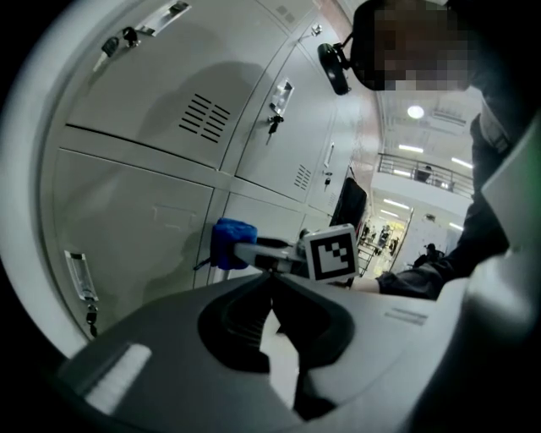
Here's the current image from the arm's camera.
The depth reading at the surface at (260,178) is 262 mm.
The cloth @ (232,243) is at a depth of 198 mm.
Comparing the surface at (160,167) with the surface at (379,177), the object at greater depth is the surface at (379,177).
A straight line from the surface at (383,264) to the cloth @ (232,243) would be 4288 mm long.
